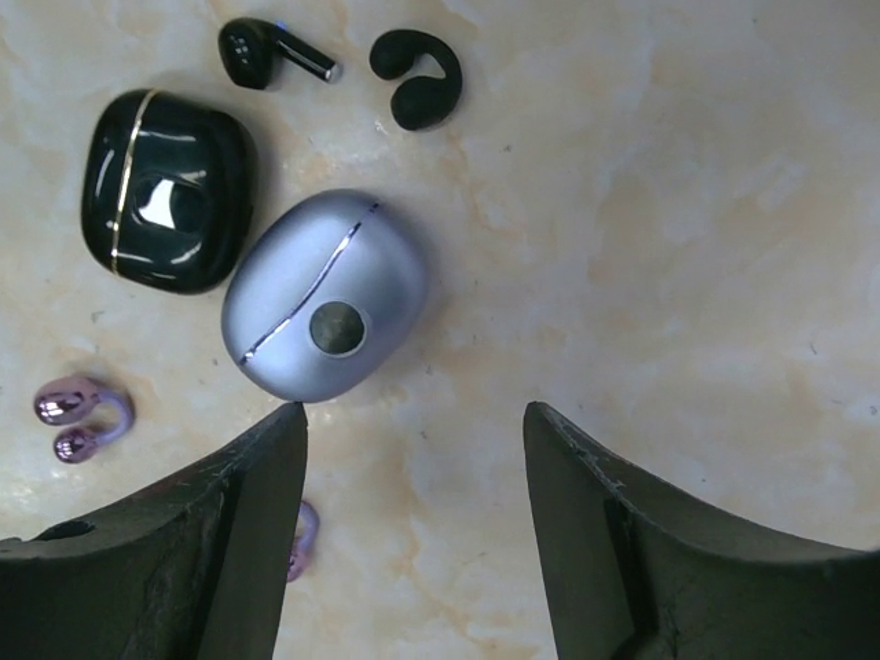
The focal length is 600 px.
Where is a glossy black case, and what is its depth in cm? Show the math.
Pixel: (184, 219)
Endpoints: (145, 284), (191, 101)
Size in the image = sqrt((191 - 145)^2 + (284 - 101)^2) = 189 px
True size ≈ 5.1 cm
Distance = focal length * true size / size in the image = 600 * 5.1 / 189 = 16.2 cm
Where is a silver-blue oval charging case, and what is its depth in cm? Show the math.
Pixel: (330, 281)
Endpoints: (249, 377), (398, 219)
Size in the image = sqrt((398 - 249)^2 + (377 - 219)^2) = 217 px
True size ≈ 5.9 cm
Distance = focal length * true size / size in the image = 600 * 5.9 / 217 = 16.3 cm
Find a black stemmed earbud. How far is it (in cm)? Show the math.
Pixel: (253, 40)
Endpoints: (220, 53), (321, 53)
Size in the image = 321 - 220 = 101 px
True size ≈ 2.7 cm
Distance = focal length * true size / size in the image = 600 * 2.7 / 101 = 16.0 cm
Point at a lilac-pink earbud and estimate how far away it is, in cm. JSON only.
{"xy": [68, 398], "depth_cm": 18.4}
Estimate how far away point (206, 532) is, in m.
0.079
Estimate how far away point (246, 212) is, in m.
0.165
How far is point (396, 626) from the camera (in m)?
0.214
